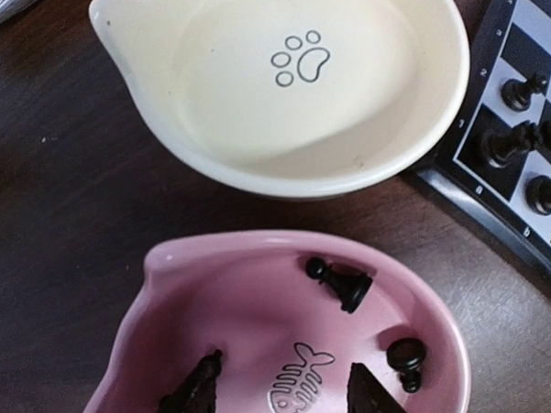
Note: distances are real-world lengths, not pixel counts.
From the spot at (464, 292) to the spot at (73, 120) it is 21 cm.
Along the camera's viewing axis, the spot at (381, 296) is 11 cm out.
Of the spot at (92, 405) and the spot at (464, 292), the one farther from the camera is the spot at (464, 292).
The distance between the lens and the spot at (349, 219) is 12 cm.
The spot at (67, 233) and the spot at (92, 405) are 9 cm apart.
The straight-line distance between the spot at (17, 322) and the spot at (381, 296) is 20 cm.
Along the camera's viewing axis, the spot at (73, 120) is 14 cm out.
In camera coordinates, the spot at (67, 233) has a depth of 13 cm.
